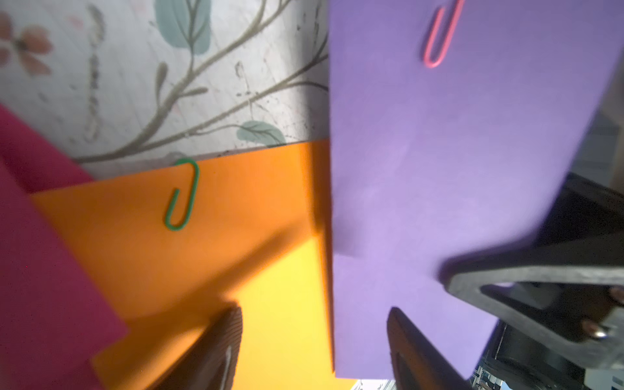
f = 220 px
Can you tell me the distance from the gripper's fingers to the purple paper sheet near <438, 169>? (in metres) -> Around 0.081 metres.
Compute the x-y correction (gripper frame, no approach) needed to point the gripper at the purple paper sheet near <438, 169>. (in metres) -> Right: 0.054 metres, up: 0.055 metres.
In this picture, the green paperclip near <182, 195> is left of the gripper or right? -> Left.
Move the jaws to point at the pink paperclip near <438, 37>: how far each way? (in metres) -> Right: 0.042 metres, up: 0.099 metres.
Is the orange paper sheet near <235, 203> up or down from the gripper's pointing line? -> Up.
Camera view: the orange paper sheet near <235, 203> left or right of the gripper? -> Left.
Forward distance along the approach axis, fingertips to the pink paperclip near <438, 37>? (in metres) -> Around 0.024 metres.
